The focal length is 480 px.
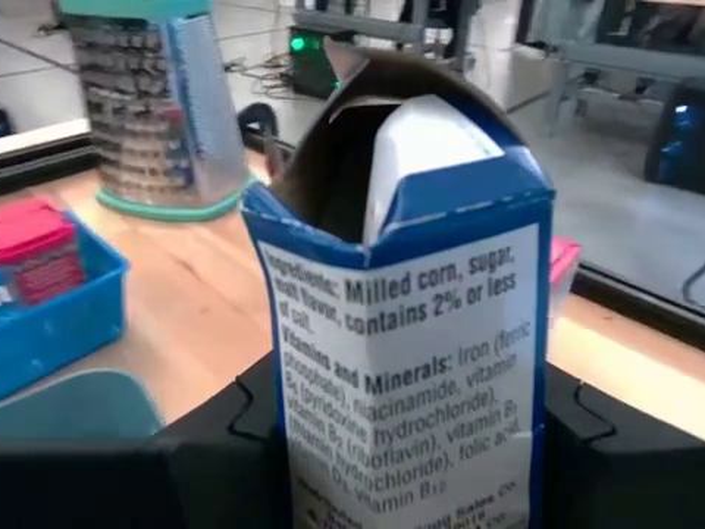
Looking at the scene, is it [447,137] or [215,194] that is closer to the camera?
[447,137]

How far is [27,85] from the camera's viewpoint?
3.039m

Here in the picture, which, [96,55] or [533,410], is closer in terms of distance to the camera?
[533,410]

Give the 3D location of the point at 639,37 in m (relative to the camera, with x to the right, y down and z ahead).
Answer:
(1.502, -1.187, 2.472)

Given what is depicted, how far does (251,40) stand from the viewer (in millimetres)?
4267

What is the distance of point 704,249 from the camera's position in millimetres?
1943

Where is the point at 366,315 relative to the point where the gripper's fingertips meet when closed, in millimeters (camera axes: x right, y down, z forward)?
(-9, -13, -61)

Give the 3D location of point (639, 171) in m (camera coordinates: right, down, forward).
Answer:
(1.544, -0.502, 2.553)

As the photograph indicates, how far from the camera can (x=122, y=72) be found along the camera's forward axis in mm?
404

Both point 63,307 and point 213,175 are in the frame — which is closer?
point 63,307

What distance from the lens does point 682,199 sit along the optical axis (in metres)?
2.301

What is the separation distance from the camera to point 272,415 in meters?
0.064

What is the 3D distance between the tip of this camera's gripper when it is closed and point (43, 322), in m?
0.254

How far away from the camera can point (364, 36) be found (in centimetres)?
317.8

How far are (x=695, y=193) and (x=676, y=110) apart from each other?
0.414 metres

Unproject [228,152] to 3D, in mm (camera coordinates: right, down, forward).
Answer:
(-123, -111, 473)

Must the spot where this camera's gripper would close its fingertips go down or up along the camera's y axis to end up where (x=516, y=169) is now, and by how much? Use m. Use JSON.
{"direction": "up", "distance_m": 0.029}

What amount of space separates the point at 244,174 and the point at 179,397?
0.275m

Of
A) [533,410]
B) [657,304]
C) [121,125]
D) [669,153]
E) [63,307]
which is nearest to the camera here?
[533,410]

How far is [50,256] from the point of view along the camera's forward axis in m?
0.285

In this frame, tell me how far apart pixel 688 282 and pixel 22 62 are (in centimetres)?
417.9

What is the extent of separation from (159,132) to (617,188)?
2.493 metres

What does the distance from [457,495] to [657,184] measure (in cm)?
285.7

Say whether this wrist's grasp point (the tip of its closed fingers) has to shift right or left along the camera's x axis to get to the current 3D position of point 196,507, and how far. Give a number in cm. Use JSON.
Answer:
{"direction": "left", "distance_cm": 2.3}

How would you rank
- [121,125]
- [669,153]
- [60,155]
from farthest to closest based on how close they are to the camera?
[669,153] > [60,155] > [121,125]

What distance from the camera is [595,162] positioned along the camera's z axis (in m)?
2.647

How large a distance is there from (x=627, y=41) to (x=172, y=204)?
111.91 inches
